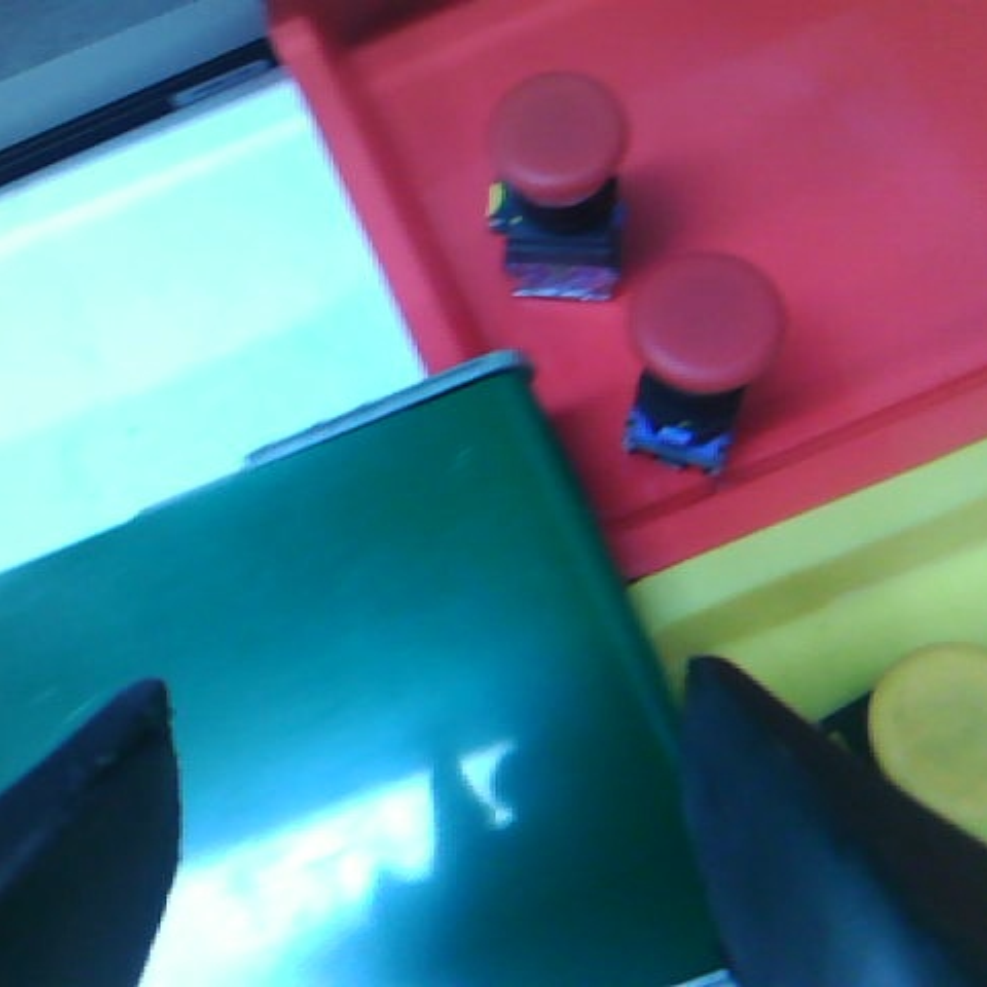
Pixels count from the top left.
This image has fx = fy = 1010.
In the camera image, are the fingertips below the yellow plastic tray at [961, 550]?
Yes.
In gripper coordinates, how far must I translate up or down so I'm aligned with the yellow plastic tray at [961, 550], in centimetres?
The gripper should go 5.5 centimeters down.
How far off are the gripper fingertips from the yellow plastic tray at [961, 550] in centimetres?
roughly 23.8 centimeters
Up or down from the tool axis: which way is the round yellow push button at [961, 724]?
Move down.
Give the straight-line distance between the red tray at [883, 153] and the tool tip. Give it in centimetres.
30.4 centimeters in a straight line.
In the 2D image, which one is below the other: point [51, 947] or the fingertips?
Point [51, 947] appears below the fingertips in the 2D image.
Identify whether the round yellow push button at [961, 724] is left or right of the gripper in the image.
I'd say right.
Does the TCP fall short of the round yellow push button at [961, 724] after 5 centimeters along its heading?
yes
